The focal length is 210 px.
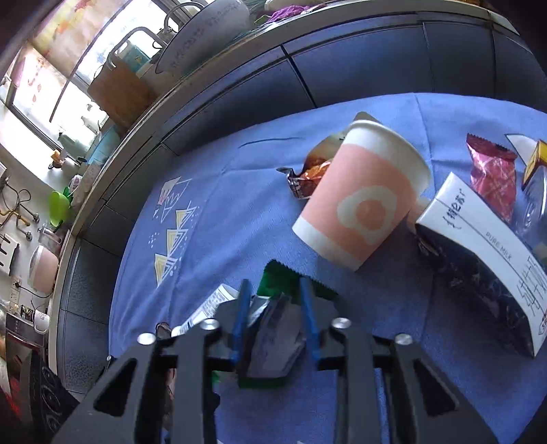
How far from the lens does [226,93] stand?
15.13 inches

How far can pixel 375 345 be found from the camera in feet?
0.224

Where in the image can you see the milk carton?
[485,253]

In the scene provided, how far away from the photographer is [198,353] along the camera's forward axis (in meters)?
0.060

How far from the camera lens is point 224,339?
2.88 inches

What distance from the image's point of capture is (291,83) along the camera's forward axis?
381 millimetres

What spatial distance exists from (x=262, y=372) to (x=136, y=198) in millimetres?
697

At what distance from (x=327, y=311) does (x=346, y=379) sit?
3.8 cm

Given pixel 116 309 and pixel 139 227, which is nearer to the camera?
pixel 116 309

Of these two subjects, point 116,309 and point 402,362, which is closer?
point 402,362

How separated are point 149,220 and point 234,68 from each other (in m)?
0.358

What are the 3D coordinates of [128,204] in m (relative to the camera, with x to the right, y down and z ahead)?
(-0.517, -0.101, 0.607)

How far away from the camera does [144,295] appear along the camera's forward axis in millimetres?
255

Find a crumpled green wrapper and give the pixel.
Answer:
[274, 328]

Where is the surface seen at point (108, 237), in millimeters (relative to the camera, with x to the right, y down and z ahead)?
(-736, 17, 718)

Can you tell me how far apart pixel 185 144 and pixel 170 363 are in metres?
0.535

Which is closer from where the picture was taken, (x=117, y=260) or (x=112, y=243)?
(x=112, y=243)

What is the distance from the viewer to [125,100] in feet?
2.076

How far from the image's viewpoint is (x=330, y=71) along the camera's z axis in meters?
0.359
